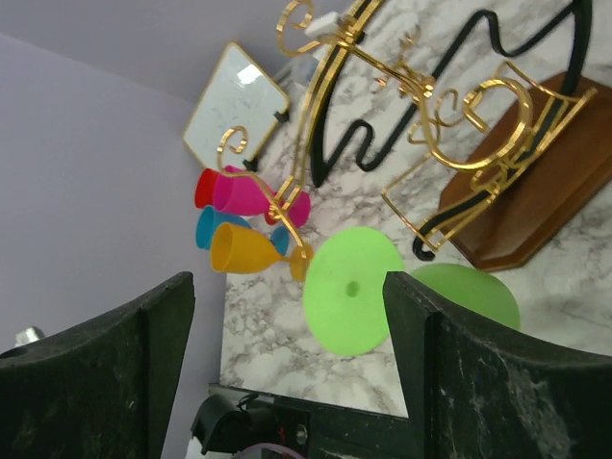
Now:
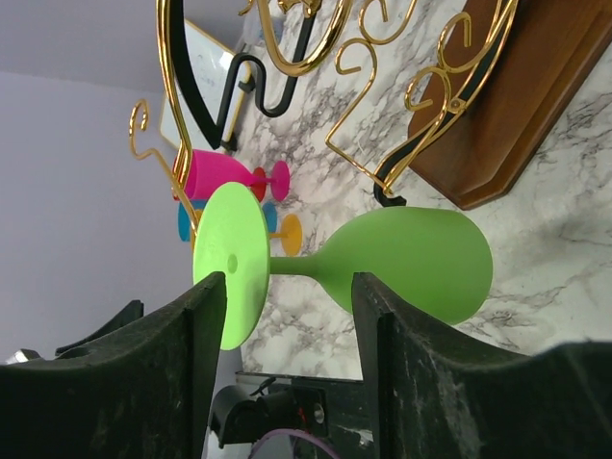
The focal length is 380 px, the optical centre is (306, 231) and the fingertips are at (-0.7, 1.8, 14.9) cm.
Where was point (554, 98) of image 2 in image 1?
[575, 200]
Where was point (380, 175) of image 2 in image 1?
[422, 231]
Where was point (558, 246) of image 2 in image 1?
[560, 318]
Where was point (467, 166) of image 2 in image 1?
[492, 237]
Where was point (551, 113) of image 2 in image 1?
[571, 211]
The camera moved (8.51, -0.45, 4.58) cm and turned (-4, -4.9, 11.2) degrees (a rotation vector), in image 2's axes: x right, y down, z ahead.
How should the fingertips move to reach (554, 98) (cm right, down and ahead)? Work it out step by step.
Match in image 1: (575, 200)
Lens distortion: small
Corrected for the turn = (575, 200) rotated by (4, 4.9, -11.2) degrees = (616, 111)
Disparity in x = 616 - 554 = 62 px
Pixels from centre = 616 - 306 = 310 px
Depth = (focal length * move right - pixels from centre * move ahead) / disparity = (380 * 8.51 - 310 * 4.58) / 62 = (3233.8 - 1419.8) / 62 = 1814 / 62 = 29.3 cm
Right of the camera: about 19.4 cm
Down from the camera: about -10.4 cm
Offset = (right, down, depth) - fingertips = (19.4, -10.4, 29.3) - (-0.7, 1.8, 14.9) = (20.1, -12.2, 14.4) cm
Would the fingertips close on that exact spot? no
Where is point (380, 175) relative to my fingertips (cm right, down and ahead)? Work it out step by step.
Match in image 1: (422, 231)
Lens distortion: small
Corrected for the turn = (422, 231) rotated by (4, 4.9, -11.2) degrees = (454, 178)
Disparity in x = 454 - 380 = 74 px
Pixels from centre = 454 - 306 = 148 px
Depth = (focal length * move right - pixels from centre * move ahead) / disparity = (380 * 8.51 - 148 * 4.58) / 74 = (3233.8 - 677.84) / 74 = 2555.96 / 74 = 34.5 cm
Right of the camera = (x - centre x) * depth / focal length = (380 - 306) * 34.5 / 380 = 6.7 cm
Down from the camera = (y - centre y) * depth / focal length = (175 - 231) * 34.5 / 380 = -5.1 cm
Offset = (right, down, depth) - fingertips = (6.7, -5.1, 34.5) - (-0.7, 1.8, 14.9) = (7.4, -6.9, 19.6) cm
Would the fingertips close on that exact spot? no
